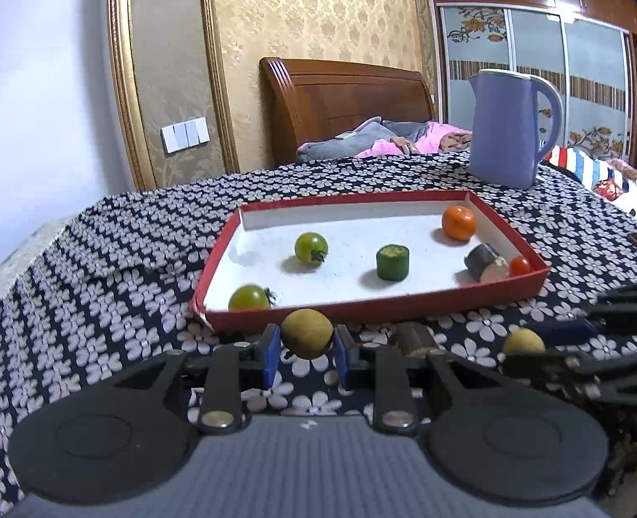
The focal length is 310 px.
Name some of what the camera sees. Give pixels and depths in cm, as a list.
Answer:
- small round tan fruit [306, 333]: 14.3 cm
- black white-flowered cloth [112, 258]: 37.8 cm
- red tray [376, 313]: 23.2 cm

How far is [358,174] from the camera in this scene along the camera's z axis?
586 mm

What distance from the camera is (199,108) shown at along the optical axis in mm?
917

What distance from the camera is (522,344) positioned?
0.496 feet

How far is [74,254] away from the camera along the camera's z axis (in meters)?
0.40

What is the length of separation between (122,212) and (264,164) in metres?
0.82

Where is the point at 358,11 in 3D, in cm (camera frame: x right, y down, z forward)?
(27.1, -155.7, 146.2)

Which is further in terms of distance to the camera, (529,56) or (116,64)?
(529,56)

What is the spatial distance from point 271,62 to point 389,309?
122.9 centimetres

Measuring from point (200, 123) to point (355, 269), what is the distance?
0.90 meters

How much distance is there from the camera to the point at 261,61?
3.551 feet

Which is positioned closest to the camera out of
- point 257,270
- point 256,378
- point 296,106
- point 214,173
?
point 256,378

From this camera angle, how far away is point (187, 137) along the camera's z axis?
2.983 feet

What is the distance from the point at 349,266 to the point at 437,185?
302mm

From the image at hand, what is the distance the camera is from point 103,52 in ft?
2.03

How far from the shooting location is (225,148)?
1.05 meters

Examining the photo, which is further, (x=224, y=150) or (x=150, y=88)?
(x=224, y=150)

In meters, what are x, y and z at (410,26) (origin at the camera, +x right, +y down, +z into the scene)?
(0.816, -1.988, 1.997)
